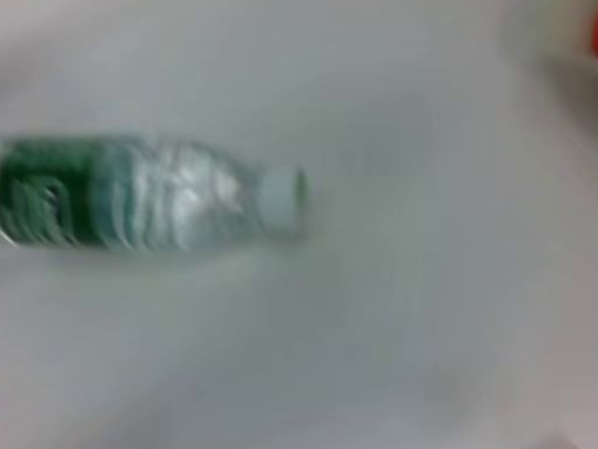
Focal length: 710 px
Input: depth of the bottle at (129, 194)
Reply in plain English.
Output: I'd say 13.6 inches.
